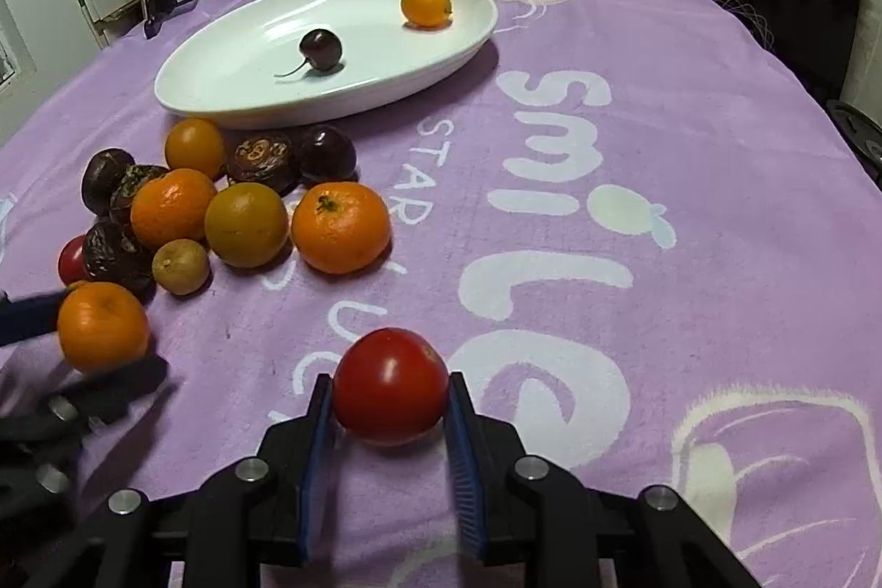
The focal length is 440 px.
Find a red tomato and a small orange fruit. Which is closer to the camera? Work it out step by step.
Red tomato: pixel (389, 384), depth ~ 10.2 cm
Small orange fruit: pixel (425, 4), depth ~ 28.5 cm
Comparison: 10.2 < 28.5
Closer: red tomato
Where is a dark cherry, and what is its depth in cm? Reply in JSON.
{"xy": [320, 50], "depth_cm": 26.2}
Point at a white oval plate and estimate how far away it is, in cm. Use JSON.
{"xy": [230, 86], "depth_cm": 29.2}
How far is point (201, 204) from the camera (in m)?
0.179
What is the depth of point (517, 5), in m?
0.339
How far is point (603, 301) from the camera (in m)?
0.149
